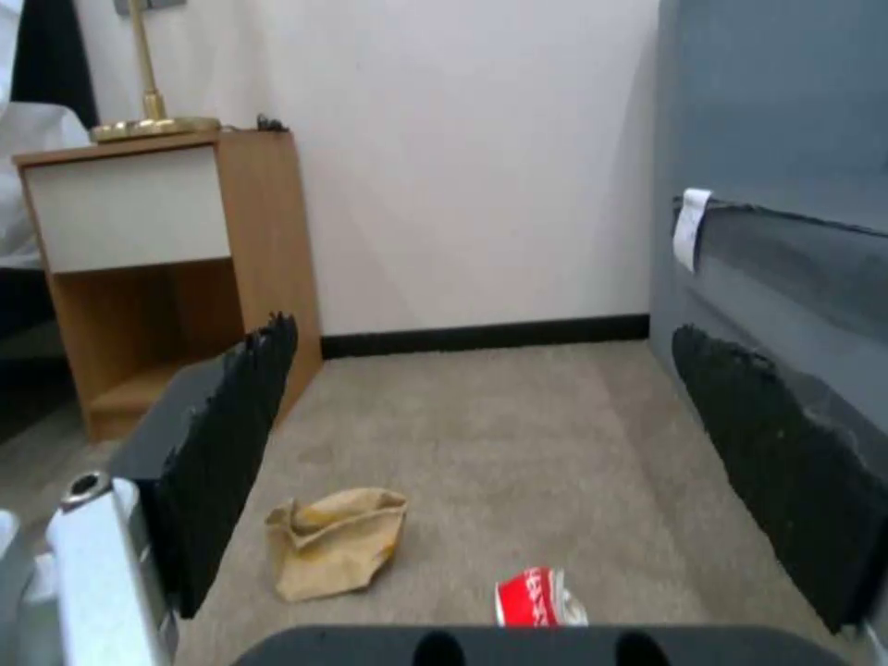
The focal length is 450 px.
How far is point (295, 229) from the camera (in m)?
1.056
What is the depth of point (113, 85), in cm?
109.6
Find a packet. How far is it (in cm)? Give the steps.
Position in the image: (537, 596)
Edges: (495, 598), (574, 596)
Size in the image = √((574 − 495)² + (598 − 596)²) = 79 px
Physical size ≈ 8.9 cm
Depth = focal length × physical size ÷ size in the image = 450 × 8.9 ÷ 79 = 50.7 cm
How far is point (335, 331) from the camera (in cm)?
119.0
